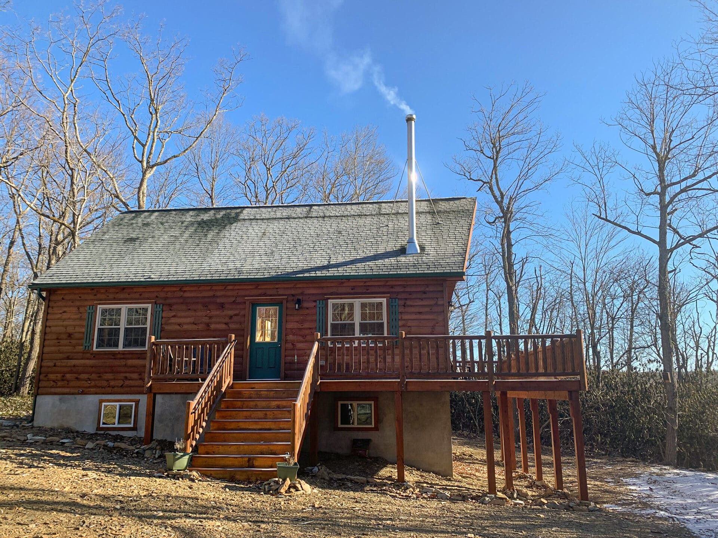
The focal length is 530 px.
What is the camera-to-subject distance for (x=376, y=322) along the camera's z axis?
13406 millimetres

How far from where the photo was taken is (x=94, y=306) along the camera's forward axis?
14.4 meters

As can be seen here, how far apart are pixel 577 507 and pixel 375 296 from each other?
6333mm

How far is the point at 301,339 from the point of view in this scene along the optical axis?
13523mm

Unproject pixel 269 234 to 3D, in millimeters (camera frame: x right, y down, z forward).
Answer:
(-2717, -1054, 16172)

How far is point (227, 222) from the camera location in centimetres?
1717

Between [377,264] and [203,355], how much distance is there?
4935 mm

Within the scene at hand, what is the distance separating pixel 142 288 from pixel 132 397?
9.40 feet

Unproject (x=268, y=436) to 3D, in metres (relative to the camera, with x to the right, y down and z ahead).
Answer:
(-1.78, 3.28, 10.41)

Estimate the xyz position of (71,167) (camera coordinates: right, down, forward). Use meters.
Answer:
(-12.93, -4.59, 23.92)

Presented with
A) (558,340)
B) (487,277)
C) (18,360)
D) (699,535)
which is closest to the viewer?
(699,535)

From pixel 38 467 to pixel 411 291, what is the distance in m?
8.57

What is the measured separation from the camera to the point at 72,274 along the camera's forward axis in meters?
14.5

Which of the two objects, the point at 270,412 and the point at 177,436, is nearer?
the point at 270,412

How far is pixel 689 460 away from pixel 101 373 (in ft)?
57.3

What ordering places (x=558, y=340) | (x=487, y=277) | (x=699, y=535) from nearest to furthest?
(x=699, y=535) < (x=558, y=340) < (x=487, y=277)

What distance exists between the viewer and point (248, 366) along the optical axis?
13594 mm

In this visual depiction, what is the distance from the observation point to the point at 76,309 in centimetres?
1445

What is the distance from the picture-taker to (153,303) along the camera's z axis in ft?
46.8

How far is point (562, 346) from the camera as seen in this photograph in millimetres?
10766

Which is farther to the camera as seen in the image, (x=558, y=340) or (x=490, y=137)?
(x=490, y=137)

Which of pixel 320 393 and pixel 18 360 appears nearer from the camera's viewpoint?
pixel 320 393

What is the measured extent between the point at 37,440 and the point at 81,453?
68.1 inches
